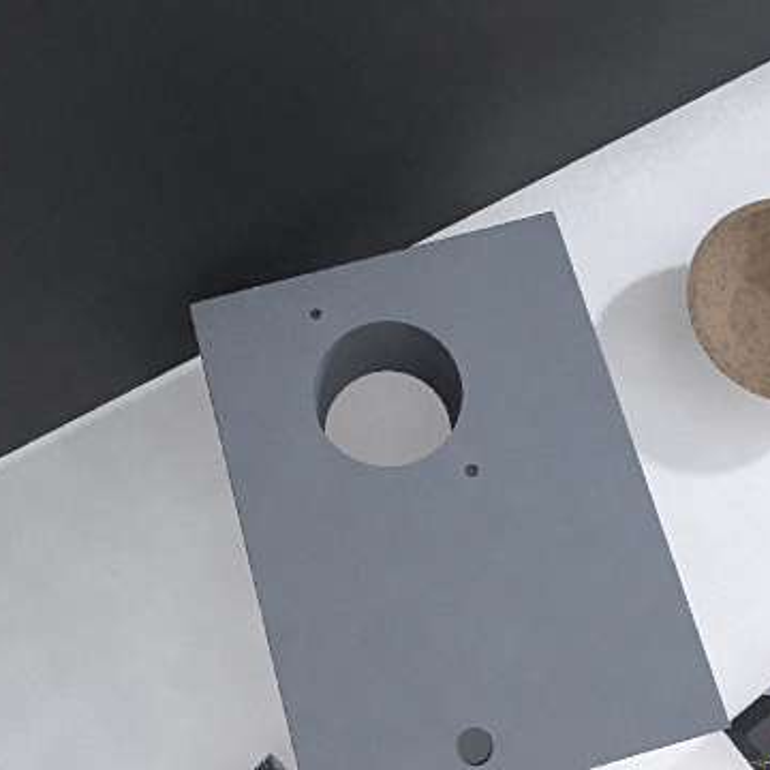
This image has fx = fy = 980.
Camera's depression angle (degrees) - 75 degrees
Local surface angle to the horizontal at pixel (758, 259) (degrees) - 38 degrees
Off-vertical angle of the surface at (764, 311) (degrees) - 90 degrees
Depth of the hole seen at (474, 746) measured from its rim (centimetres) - 0.7cm
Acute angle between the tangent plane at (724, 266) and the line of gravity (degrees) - 47 degrees
